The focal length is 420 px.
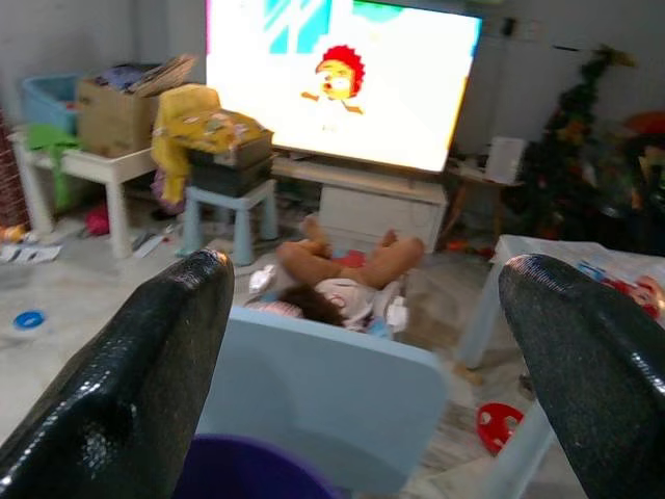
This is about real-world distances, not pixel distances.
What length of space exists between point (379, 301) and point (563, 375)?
103.0 cm

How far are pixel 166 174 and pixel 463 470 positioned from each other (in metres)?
1.340

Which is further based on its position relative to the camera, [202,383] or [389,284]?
[389,284]

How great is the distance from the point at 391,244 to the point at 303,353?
0.855 metres

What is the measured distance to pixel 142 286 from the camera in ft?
0.260

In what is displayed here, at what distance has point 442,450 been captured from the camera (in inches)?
41.01

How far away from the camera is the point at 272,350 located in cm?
45.1

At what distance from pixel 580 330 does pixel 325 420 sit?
0.438 metres

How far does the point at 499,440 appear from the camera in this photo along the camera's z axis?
1.043 meters

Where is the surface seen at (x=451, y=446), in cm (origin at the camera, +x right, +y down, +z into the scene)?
(30.0, 51.0, 105.4)

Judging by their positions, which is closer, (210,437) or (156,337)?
(156,337)

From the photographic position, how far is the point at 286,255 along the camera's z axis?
1139mm

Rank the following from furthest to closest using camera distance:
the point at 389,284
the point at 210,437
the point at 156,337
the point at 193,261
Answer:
the point at 389,284, the point at 210,437, the point at 193,261, the point at 156,337

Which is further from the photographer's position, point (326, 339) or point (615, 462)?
point (326, 339)

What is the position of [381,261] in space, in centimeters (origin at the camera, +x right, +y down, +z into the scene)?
(14.1, 5.3, 118.3)

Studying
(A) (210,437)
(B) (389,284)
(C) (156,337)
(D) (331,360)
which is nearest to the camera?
(C) (156,337)

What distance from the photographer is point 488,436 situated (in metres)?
1.054

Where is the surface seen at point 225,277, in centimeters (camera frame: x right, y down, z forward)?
(-2.3, 0.8, 9.4)

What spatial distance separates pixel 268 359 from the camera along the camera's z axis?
17.87 inches

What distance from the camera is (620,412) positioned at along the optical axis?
64 millimetres

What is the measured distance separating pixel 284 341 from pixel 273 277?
2.231ft

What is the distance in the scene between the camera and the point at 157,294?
0.073 metres

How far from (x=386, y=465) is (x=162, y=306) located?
47.4cm
